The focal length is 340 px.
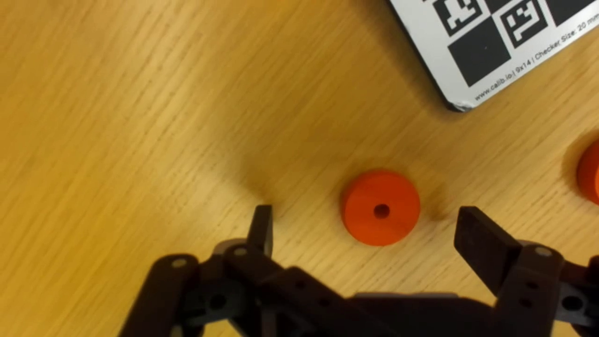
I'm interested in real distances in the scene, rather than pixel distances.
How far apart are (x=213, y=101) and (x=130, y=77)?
0.121 feet

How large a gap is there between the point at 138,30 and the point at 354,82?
9.4cm

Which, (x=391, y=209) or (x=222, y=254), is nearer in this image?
(x=222, y=254)

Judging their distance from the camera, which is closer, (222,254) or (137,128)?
(222,254)

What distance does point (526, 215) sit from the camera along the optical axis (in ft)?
0.56

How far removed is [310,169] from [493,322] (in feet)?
0.33

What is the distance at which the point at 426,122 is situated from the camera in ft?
0.51

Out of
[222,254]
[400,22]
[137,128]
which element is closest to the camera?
[222,254]

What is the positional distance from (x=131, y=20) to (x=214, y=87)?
42 mm

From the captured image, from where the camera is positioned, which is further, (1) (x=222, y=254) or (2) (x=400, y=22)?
(2) (x=400, y=22)

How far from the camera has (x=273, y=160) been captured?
160 millimetres

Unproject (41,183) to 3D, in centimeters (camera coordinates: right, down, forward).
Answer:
(-12.3, 0.6, 16.3)

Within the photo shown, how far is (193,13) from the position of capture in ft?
0.47

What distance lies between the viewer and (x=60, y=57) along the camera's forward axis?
0.15 metres

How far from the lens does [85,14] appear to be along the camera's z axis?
14.2 centimetres

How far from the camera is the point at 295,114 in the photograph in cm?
15.4

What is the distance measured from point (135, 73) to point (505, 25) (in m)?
0.15

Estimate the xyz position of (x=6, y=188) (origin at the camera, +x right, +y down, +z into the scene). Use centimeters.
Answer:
(-14.0, 0.8, 16.3)

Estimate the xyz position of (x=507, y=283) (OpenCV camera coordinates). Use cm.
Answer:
(5.5, 3.0, 9.2)

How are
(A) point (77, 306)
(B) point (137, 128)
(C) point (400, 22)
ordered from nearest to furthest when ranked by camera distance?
1. (C) point (400, 22)
2. (B) point (137, 128)
3. (A) point (77, 306)

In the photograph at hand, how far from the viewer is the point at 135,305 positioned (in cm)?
9.0

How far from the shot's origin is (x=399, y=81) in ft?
0.49

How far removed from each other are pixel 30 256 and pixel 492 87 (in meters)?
0.23
